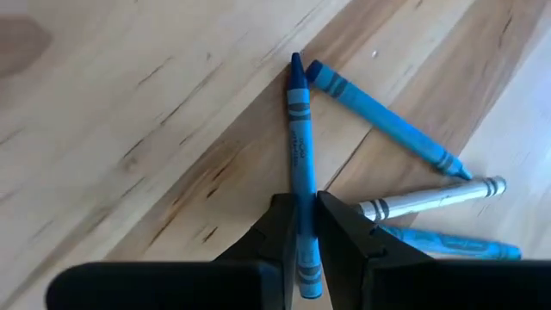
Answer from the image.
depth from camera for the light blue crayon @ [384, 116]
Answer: Around 9 centimetres.
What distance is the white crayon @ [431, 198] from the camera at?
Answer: Around 10 centimetres.
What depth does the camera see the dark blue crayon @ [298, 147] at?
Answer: Around 9 centimetres.
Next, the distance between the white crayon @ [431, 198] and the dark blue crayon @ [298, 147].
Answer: Around 5 centimetres.
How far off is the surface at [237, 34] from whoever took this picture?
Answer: Around 8 centimetres.
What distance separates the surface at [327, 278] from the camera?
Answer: Around 9 centimetres.
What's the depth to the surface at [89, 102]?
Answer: Around 7 centimetres.
